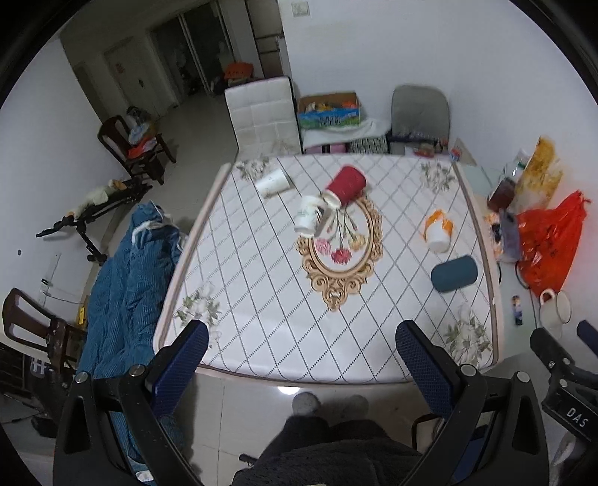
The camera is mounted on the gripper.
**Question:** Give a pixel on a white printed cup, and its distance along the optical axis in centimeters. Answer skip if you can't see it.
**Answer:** (308, 217), 59.3 cm

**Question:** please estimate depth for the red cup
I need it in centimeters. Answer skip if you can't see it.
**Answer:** The red cup sits 61.0 cm from the camera.

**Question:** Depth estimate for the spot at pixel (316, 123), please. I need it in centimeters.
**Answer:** In camera coordinates, the spot at pixel (316, 123) has a depth of 120.1 cm.

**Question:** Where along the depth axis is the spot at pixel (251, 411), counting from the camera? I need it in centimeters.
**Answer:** The spot at pixel (251, 411) appears at a camera distance of 101.7 cm.

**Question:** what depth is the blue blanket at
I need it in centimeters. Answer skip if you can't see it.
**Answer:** Measured from the camera, the blue blanket is 92.0 cm away.

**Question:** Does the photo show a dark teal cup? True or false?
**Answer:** True

